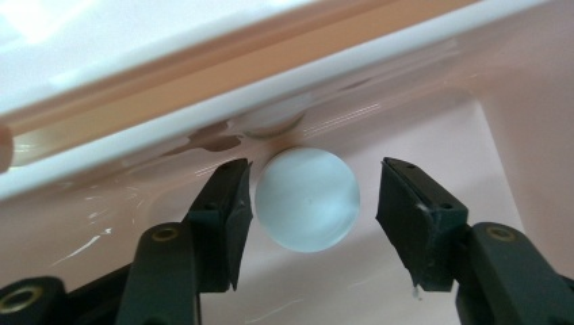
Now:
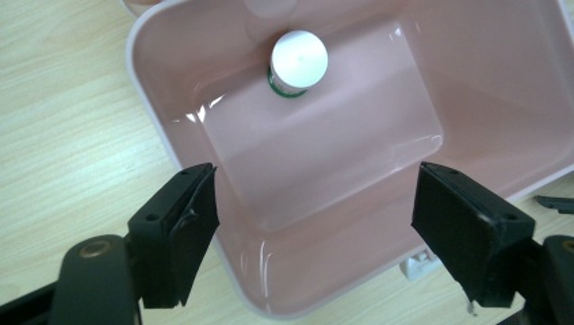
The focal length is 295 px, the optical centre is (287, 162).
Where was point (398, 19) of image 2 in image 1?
[481, 101]
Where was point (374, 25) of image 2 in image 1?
[440, 107]
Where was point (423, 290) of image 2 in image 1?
out of view
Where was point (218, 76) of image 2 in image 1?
[185, 179]
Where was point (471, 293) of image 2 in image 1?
on the gripper
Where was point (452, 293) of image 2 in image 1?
out of view
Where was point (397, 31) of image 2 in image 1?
[476, 119]
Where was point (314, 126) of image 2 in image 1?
[330, 262]
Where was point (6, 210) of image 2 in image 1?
out of view
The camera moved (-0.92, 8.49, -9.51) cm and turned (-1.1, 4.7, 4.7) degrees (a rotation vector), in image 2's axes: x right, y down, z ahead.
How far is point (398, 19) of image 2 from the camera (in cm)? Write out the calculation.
In image 1: (481, 101)
Lens distortion: small
With the camera's turn undone = (481, 101) rotated by (1.1, -4.7, -4.7) degrees = (443, 84)
Disparity in y = 84 - 19 = 65 px
Pixels from centre = 84 - 162 = -78 px
Depth = (focal length × move down - pixels from centre × move ahead) / disparity = (295 × 8.49 - (-78) × (-9.51)) / 65 = (2504.55 - 741.78) / 65 = 1762.77 / 65 = 27.1 cm
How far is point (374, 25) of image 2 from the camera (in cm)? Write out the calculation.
In image 1: (440, 107)
Lens distortion: small
With the camera's turn undone = (440, 107) rotated by (1.1, -4.7, -4.7) degrees = (406, 92)
Disparity in y = 92 - 25 = 67 px
Pixels from centre = 92 - 162 = -70 px
Depth = (focal length × move down - pixels from centre × move ahead) / disparity = (295 × 8.49 - (-70) × (-9.51)) / 67 = (2504.55 - 665.7) / 67 = 1838.85 / 67 = 27.4 cm
